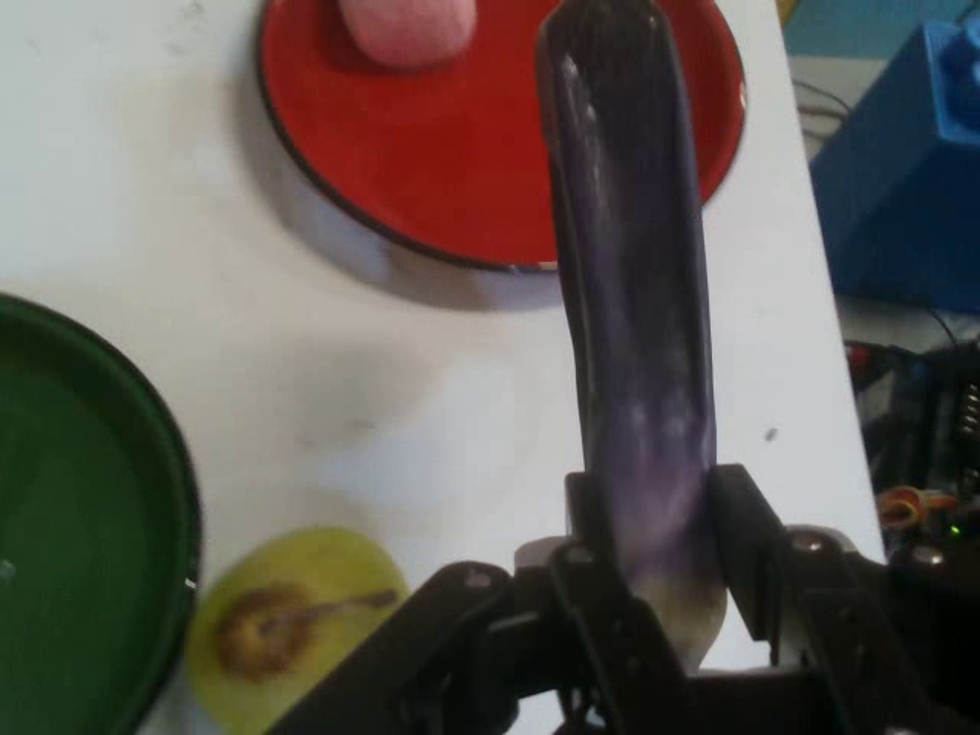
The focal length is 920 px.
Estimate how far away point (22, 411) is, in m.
0.38
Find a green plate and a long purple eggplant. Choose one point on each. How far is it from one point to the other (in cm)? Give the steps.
Green plate: at (100, 512), depth ≈ 36.3 cm
Long purple eggplant: at (610, 83), depth ≈ 18.0 cm
Gap in the image plane ≈ 20.7 cm
Depth gap = 36.3 - 18.0 = 18.3 cm
Straight-line distance = √(gap in the image plane² + depth gap²) = √(20.7² + 18.3²) = 27.6 cm
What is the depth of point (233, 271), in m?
0.42
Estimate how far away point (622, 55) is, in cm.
18.1
